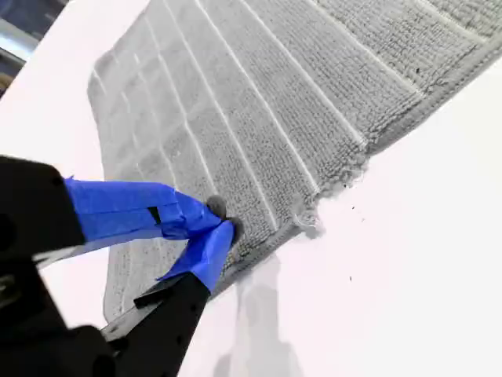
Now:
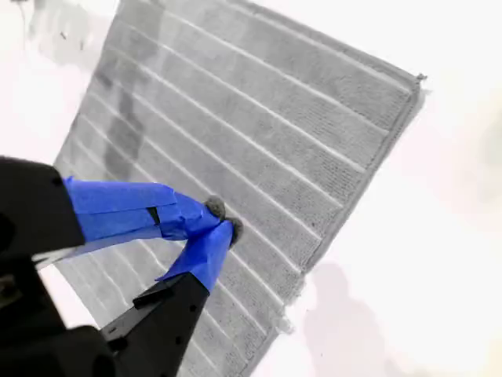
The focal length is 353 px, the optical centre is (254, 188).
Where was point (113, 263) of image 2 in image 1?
[135, 126]
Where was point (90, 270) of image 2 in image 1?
[113, 133]
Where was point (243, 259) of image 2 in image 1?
[283, 123]
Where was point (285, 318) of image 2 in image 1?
[315, 212]
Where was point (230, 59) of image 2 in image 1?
out of view
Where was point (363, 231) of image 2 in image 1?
out of view
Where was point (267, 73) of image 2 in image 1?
out of view
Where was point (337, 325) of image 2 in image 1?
[403, 234]
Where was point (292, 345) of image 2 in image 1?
[312, 255]
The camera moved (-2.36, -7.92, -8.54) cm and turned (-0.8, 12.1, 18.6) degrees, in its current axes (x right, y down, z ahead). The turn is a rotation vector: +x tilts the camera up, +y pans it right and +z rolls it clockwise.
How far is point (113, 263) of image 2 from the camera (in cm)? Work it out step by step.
Same point in image 1: (135, 126)
Lens distortion: small
Corrected for the turn = (135, 126) rotated by (0.8, -12.1, -18.6) degrees = (28, 173)
Disparity in y = 173 − 263 = -90 px
Pixels from centre = 173 − 188 = -15 px
Depth = (focal length × move down − pixels from centre × move ahead) / disparity = (353 × (-7.92) − (-15) × (-8.54)) / (-90) = (-2795.76 − 128.1) / (-90) = -2923.86 / (-90) = 32.5 cm
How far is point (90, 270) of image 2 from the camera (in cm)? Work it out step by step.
Same point in image 1: (113, 133)
Lens distortion: small
Corrected for the turn = (113, 133) rotated by (0.8, -12.1, -18.6) degrees = (5, 188)
Disparity in x = 5 − 90 = -85 px
Pixels from centre = 5 − 254 = -249 px
Depth = (focal length × move right − pixels from centre × move ahead) / disparity = (353 × (-2.36) − (-249) × (-8.54)) / (-85) = (-833.08 − 2126.46) / (-85) = -2959.54 / (-85) = 34.8 cm
